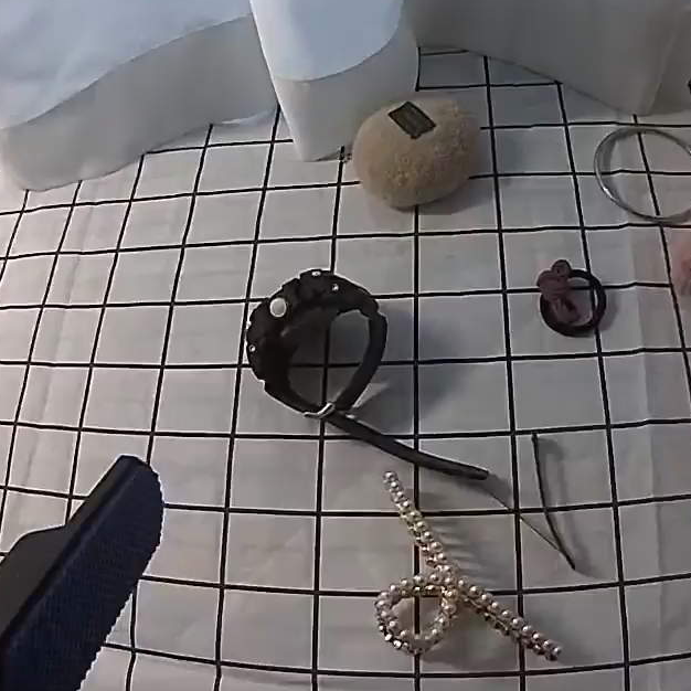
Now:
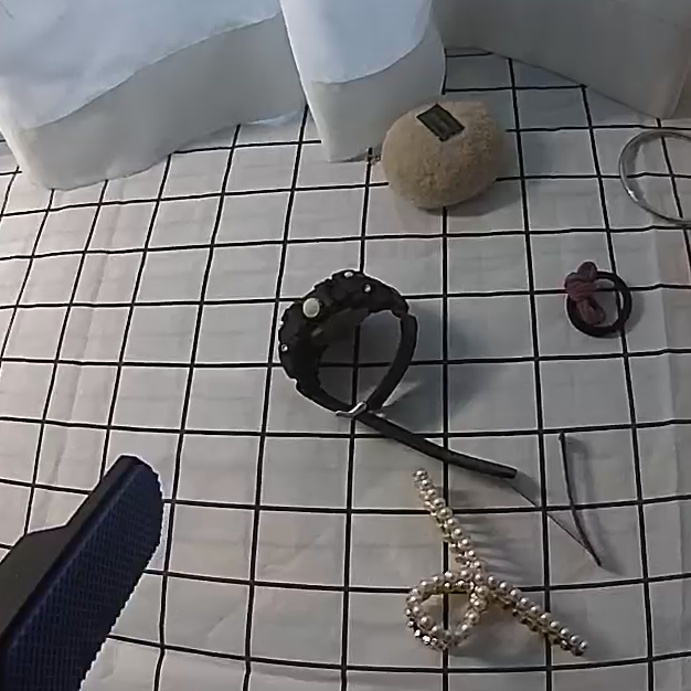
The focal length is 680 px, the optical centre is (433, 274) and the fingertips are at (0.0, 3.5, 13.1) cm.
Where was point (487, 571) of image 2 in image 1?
[458, 574]
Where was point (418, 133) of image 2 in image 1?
[390, 130]
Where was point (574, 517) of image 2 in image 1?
[547, 519]
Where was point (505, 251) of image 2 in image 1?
[477, 249]
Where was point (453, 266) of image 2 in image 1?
[424, 265]
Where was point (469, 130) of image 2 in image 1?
[441, 128]
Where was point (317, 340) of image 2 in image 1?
[286, 340]
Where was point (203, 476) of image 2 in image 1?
[174, 478]
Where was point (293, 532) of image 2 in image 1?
[263, 534]
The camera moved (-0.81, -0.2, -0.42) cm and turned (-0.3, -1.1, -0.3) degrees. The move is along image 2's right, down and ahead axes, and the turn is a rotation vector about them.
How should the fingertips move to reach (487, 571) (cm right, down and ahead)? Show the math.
In image 1: (458, 574)
Lens distortion: too large to triangulate
Depth by eye ≈ 28.9 cm
Right of the camera ≈ 2.5 cm
Down from the camera ≈ 13.5 cm
From the fingertips = (right, down, depth) − fingertips = (2.5, 13.5, 28.9) − (0.0, 3.5, 13.1) = (2.5, 10.0, 15.8) cm
Between the fingers? no
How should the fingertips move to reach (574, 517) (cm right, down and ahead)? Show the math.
In image 1: (547, 519)
Lens distortion: too large to triangulate
Depth by eye ≈ 29.9 cm
Right of the camera ≈ 6.6 cm
Down from the camera ≈ 11.4 cm
From the fingertips = (right, down, depth) − fingertips = (6.6, 11.4, 29.9) − (0.0, 3.5, 13.1) = (6.6, 7.9, 16.8) cm
Between the fingers? no
